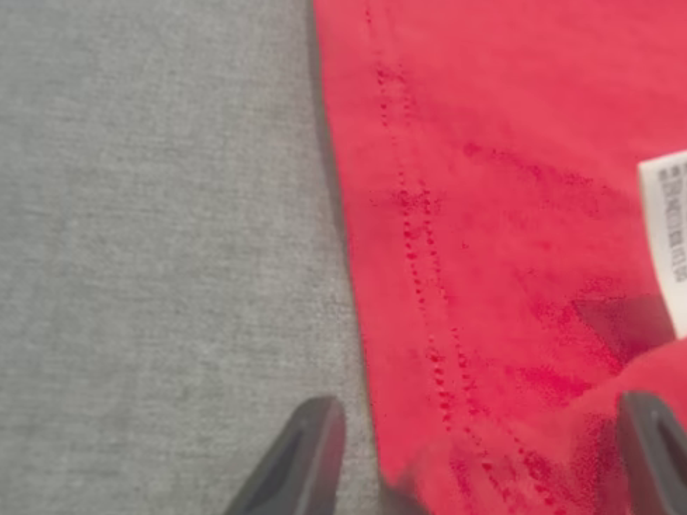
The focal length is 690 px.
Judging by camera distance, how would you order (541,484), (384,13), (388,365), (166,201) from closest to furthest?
(541,484)
(388,365)
(166,201)
(384,13)

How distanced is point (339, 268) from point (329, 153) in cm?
3.4

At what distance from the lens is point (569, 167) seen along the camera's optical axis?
0.487 feet

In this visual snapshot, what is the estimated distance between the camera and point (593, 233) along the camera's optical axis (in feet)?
0.462

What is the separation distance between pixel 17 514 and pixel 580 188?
11.7cm

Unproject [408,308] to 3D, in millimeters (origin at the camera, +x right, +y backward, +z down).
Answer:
(12, -132, 10)

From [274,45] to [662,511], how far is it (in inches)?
6.13

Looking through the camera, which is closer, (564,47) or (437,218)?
(437,218)

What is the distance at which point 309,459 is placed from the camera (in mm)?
88

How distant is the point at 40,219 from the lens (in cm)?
14.5

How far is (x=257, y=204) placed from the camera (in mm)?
152

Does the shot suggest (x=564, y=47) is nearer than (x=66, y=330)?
No

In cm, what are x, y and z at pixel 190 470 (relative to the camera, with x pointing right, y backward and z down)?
(-2.4, -11.5, 3.4)

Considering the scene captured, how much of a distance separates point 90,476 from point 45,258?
44mm

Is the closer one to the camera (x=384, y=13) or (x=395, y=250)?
(x=395, y=250)

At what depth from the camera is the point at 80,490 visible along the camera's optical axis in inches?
4.41

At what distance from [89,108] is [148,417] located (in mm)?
79

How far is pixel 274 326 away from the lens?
133 millimetres

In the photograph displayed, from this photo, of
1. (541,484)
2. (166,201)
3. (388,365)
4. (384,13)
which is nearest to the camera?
(541,484)

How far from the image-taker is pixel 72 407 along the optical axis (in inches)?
4.75

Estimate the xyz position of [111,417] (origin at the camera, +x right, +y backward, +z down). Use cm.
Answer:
(-3.7, -12.0, 2.6)

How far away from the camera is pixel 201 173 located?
0.157 metres

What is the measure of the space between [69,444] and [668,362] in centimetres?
9.9
